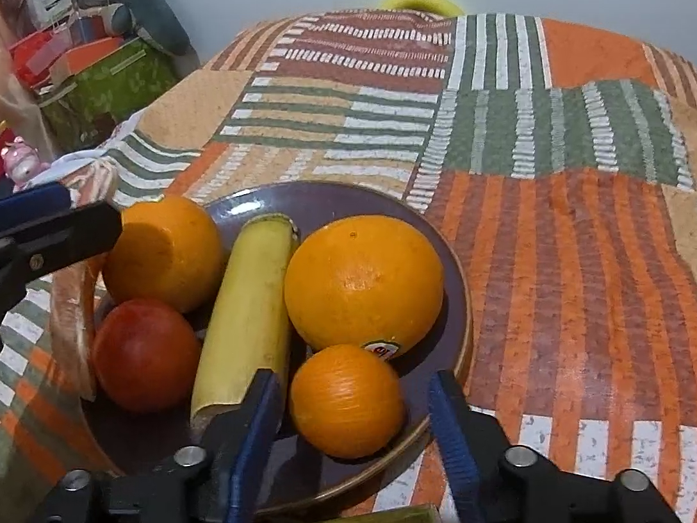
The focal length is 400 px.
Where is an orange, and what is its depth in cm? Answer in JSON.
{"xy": [347, 408], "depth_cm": 11.3}
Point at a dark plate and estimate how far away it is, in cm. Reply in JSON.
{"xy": [300, 477], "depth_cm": 12.3}
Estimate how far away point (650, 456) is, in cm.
11.0
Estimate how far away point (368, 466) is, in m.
0.12
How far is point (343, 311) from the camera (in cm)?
13.5
